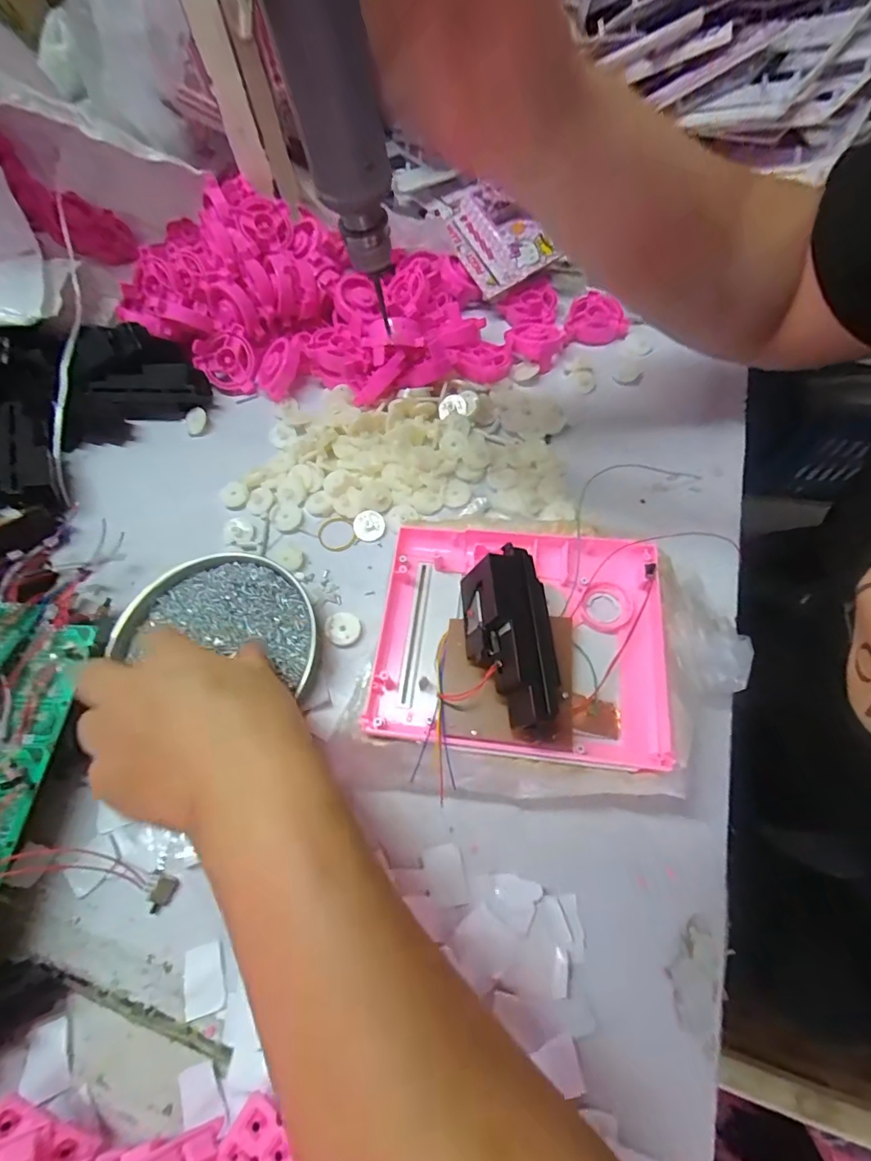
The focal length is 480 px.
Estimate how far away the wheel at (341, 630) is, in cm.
33.2
